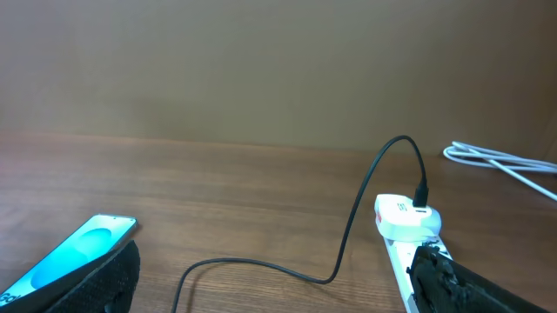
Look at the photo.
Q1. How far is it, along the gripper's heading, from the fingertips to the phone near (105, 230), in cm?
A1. approx. 21.5cm

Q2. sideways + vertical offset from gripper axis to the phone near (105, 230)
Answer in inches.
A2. left: 8.7in and down: 6.6in

